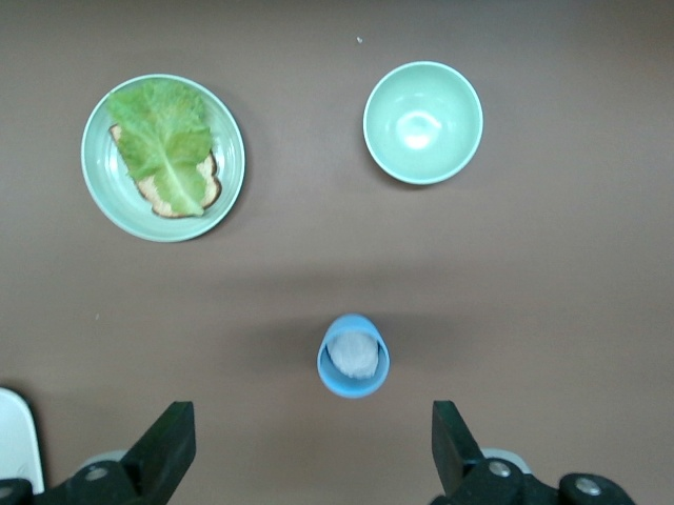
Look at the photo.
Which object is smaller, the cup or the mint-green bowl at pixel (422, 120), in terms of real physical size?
cup
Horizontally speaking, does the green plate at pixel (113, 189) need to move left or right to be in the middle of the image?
right
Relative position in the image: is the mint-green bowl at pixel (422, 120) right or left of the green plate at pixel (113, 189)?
right
